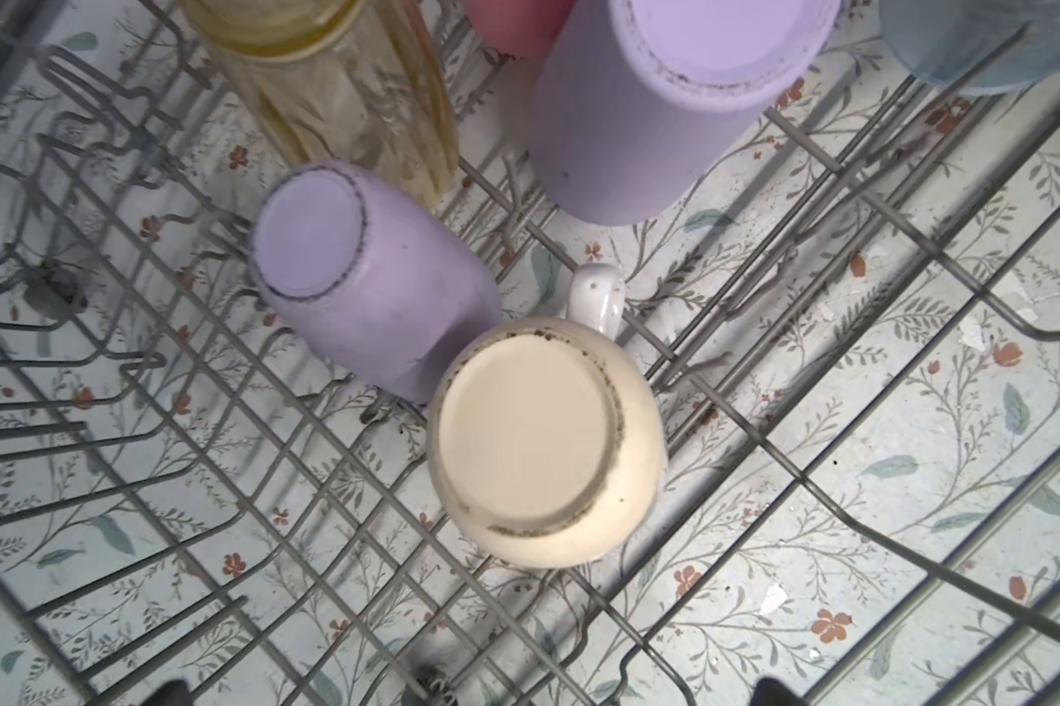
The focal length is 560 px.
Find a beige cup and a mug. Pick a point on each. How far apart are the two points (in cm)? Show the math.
Beige cup: pixel (548, 444), depth ≈ 18.7 cm
Mug: pixel (378, 285), depth ≈ 18.5 cm
Gap in the image plane ≈ 7.5 cm
Depth gap = 18.7 - 18.5 = 0.2 cm
Distance = sqrt(gap in the image plane^2 + depth gap^2) = sqrt(7.5^2 + 0.2^2) = 7.5 cm
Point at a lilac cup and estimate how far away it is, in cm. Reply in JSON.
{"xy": [702, 17], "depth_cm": 14.3}
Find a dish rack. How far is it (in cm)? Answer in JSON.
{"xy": [229, 543], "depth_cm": 35.9}
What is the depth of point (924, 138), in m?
0.280
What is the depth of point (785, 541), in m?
0.296
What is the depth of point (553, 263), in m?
0.318
